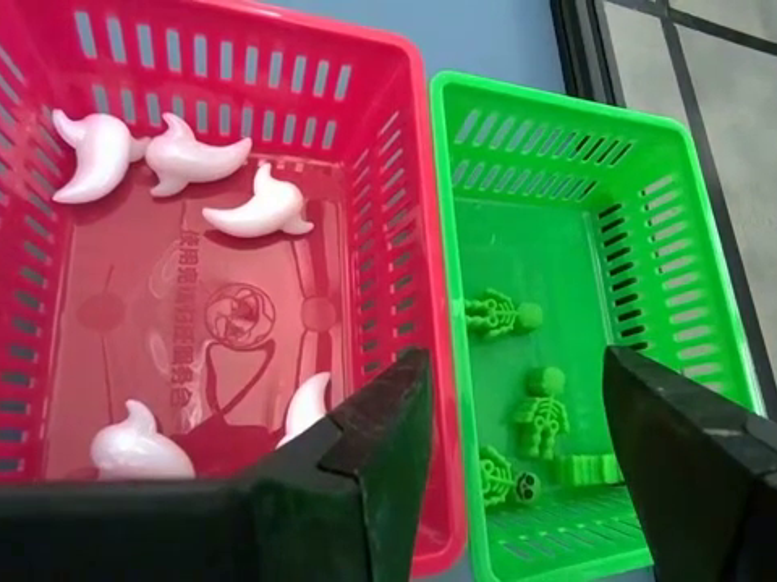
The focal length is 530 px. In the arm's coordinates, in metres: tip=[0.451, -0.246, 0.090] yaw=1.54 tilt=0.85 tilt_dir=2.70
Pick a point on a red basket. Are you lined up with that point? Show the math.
Red basket: at (371, 194)
Where the gripper would land if it went straight down: (455, 405)
Error right in the image ≈ -0.019 m
Error up in the image ≈ 0.075 m
Image right, in the arm's axes = (cos(yaw), sin(yaw)) = (cos(1.54), sin(1.54)) = (0.031, 1.000)
Image up, in the arm's axes = (-sin(yaw), cos(yaw)) = (-1.000, 0.031)
Move = error right × image right + error up × image up = -0.019 × (0.031, 1.000) + 0.075 × (-1.000, 0.031) = (-0.076, -0.017) m
New position = tip + move = (0.451, -0.246) + (-0.076, -0.017) = (0.375, -0.263) m
Length of the move = √((-0.076)² + (-0.017)²) = 0.078 m
Lined up (within 0.02 m)? 0.078 ≥ 0.02, so no
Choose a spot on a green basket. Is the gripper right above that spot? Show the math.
Green basket: at (683, 243)
Where the gripper would land if it went straight down: (455, 405)
Error right in the image ≈ 0.098 m
Error up in the image ≈ 0.071 m
Image right, in the arm's axes = (cos(yaw), sin(yaw)) = (cos(1.54), sin(1.54)) = (0.031, 1.000)
Image up, in the arm's axes = (-sin(yaw), cos(yaw)) = (-1.000, 0.031)
Move = error right × image right + error up × image up = 0.098 × (0.031, 1.000) + 0.071 × (-1.000, 0.031) = (-0.068, 0.100) m
New position = tip + move = (0.451, -0.246) + (-0.068, 0.100) = (0.383, -0.146) m
Length of the move = √((-0.068)² + 0.100²) = 0.121 m
Lined up (within 0.02 m)? 0.121 ≥ 0.02, so no
